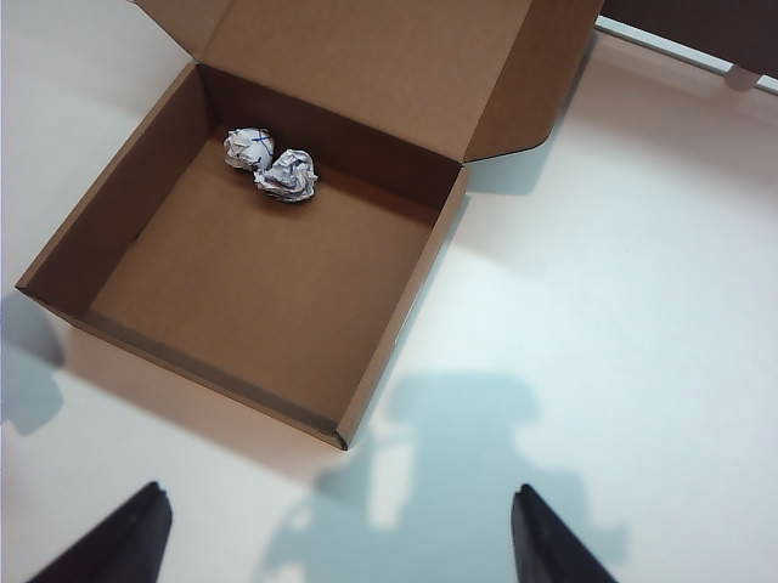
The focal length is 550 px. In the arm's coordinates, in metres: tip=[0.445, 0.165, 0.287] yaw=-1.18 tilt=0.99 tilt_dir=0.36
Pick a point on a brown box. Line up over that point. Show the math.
Brown box: pixel (274, 303)
Where the gripper would land: (360, 537)
Gap right in the picture: about -0.066 m
Gap up in the picture: about 0.143 m
Picture right, in the arm's axes = (cos(yaw), sin(yaw)) = (cos(-1.18), sin(-1.18)) = (0.381, -0.925)
Picture up, in the arm's axes = (-sin(yaw), cos(yaw)) = (0.925, 0.381)
Move = gap right * picture right + gap up * picture up = -0.066 * (0.381, -0.925) + 0.143 * (0.925, 0.381) = (0.107, 0.116) m
New position = tip + move = (0.445, 0.165) + (0.107, 0.116) = (0.552, 0.281) m
Length of the move = sqrt(0.107^2 + 0.116^2) = 0.158 m
Lined up before the move (within 0.02 m)? 0.158 >= 0.02, so no
